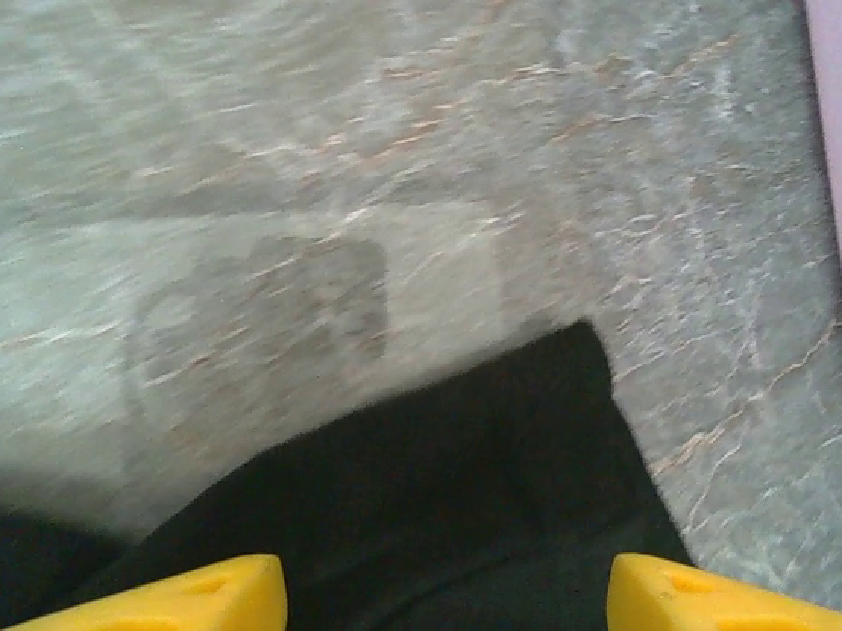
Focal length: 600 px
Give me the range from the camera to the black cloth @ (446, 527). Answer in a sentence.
As far as I can tell, the black cloth @ (446, 527) is 10.6 cm from the camera.

